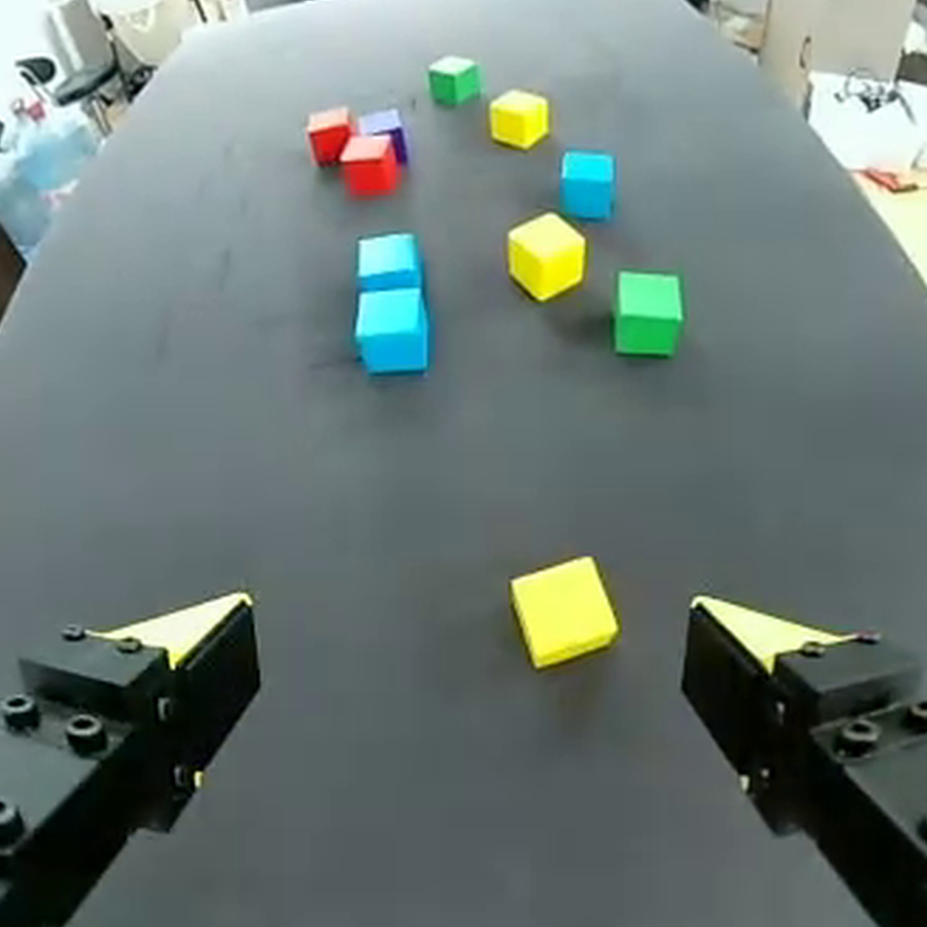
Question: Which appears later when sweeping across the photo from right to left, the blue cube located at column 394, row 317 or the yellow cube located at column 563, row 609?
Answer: The blue cube.

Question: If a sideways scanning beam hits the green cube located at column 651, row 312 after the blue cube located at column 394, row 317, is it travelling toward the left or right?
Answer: Right.

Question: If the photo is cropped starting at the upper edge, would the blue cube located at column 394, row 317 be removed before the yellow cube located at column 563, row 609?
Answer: Yes.

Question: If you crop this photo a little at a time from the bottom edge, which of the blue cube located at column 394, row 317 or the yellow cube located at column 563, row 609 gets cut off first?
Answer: The yellow cube.

